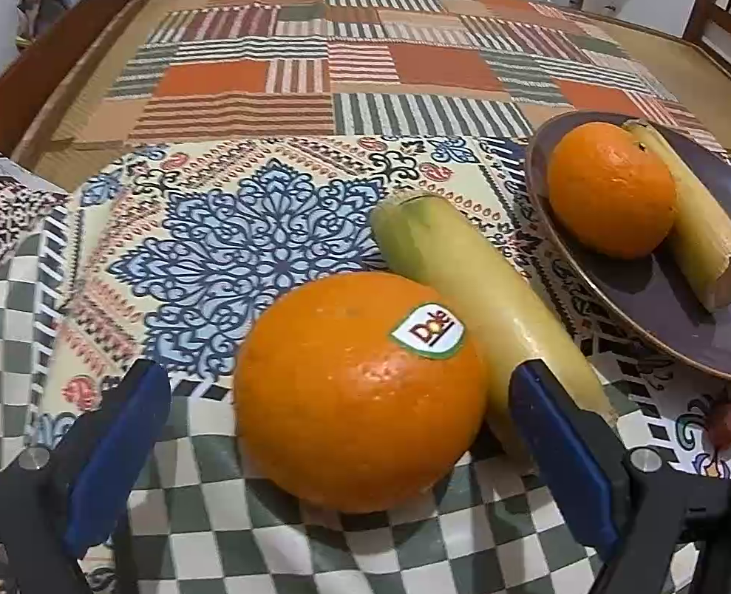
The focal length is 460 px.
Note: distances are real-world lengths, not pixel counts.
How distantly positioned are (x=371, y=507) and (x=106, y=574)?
0.088 metres

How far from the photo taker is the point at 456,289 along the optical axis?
145 mm

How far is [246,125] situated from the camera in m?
0.557

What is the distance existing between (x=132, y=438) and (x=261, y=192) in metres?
0.152

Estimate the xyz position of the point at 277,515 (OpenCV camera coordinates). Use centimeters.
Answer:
(-2.3, 6.1, 11.4)

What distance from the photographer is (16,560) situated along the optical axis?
0.044 metres

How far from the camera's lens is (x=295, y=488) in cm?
10.3

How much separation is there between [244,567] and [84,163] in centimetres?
56.0

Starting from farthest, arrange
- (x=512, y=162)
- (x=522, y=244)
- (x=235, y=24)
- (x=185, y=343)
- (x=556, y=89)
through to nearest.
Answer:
(x=235, y=24), (x=556, y=89), (x=512, y=162), (x=522, y=244), (x=185, y=343)

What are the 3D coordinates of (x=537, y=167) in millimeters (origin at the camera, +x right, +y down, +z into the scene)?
(84, -61, 202)

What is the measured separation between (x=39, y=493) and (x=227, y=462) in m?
0.067

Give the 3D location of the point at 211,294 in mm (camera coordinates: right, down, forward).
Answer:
(-61, 0, 174)

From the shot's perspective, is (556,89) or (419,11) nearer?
(556,89)

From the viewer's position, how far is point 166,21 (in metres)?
0.787

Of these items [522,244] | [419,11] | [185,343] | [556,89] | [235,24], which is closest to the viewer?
[185,343]

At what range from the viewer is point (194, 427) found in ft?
0.418

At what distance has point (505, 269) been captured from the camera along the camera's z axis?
0.492 ft

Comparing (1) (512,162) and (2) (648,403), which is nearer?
(2) (648,403)

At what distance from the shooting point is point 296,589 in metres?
0.107

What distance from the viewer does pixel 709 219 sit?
0.160m

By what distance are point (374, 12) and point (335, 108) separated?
45.0 centimetres

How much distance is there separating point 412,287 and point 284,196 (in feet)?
0.392

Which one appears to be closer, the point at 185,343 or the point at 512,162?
the point at 185,343
